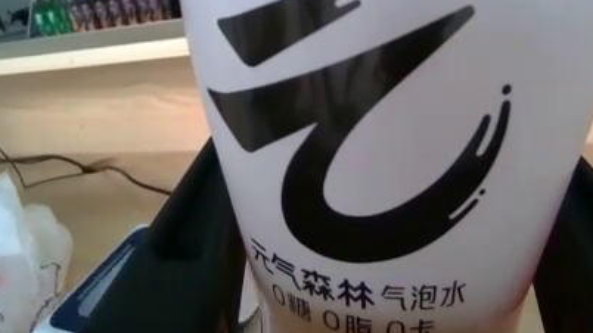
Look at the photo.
Input: Distance from camera to pixel [103, 81]: does it exceed 30 cm?
Output: yes
Input: What's the camera depth reading for pixel [328, 174], in centimeters?
Output: 6.7 cm
Input: Depth to pixel [52, 288], please. [centimeters]
Output: 43.4 cm
Input: When you look at this picture and think about how far things are from the camera, which would you say is nearer, pixel [77, 120] or pixel [186, 288]?
Output: pixel [186, 288]
Input: which of pixel [546, 230] and pixel [565, 0] does the camera see from farther away
Output: pixel [546, 230]
Input: What is the true 3D distance from pixel [103, 81] to pixel [328, 174], in centimeters?
Output: 67.8 cm
Input: What is the distance between pixel [52, 288] and pixel [546, 230], measured point to point, in centimeters?
Output: 43.8 cm
